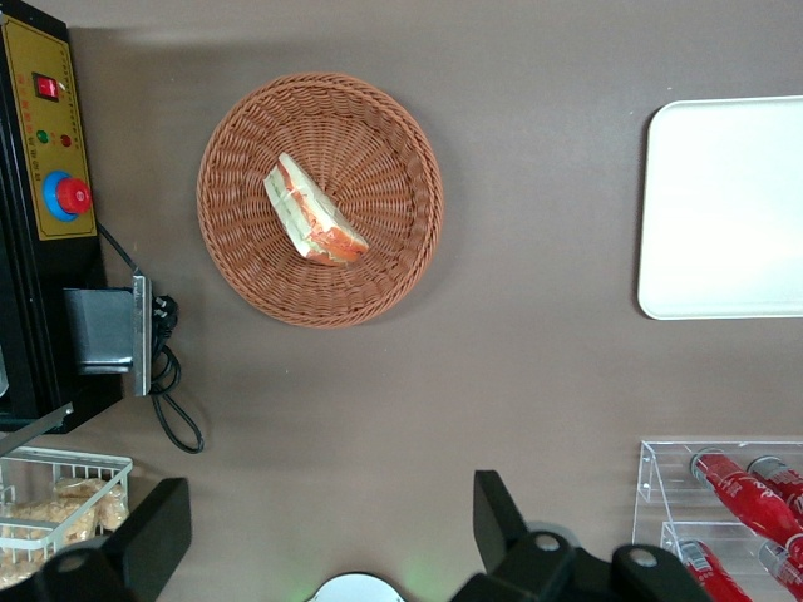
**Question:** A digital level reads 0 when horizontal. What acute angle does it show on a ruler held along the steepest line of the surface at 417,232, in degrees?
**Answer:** 54

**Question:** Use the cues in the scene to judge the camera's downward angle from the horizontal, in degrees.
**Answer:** 78

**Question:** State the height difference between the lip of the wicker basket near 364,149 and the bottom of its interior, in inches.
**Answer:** 1.7

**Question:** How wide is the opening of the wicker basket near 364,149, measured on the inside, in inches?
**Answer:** 10.8

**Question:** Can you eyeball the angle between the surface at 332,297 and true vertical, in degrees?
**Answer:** 47

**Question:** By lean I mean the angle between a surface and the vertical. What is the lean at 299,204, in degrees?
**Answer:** 49

